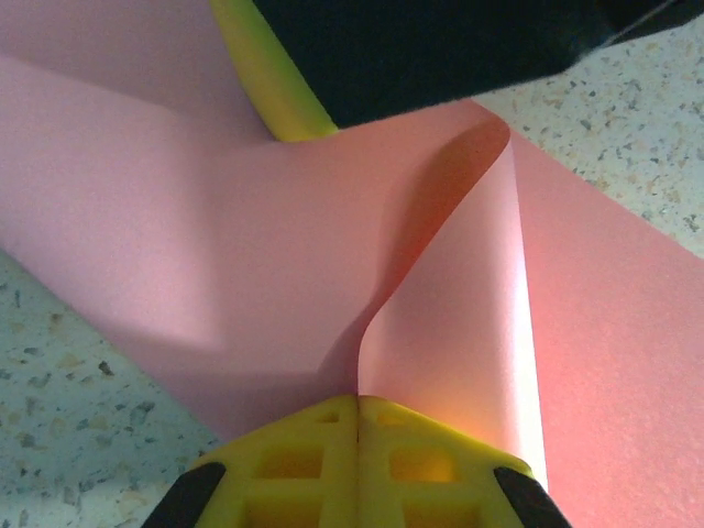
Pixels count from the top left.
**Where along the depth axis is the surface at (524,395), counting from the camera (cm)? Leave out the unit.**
9.8

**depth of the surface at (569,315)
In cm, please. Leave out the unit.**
10.4

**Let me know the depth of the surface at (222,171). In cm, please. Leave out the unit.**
9.8

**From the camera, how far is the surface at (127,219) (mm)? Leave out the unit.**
94

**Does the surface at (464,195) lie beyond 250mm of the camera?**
nope

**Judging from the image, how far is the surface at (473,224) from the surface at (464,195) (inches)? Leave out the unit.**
0.3

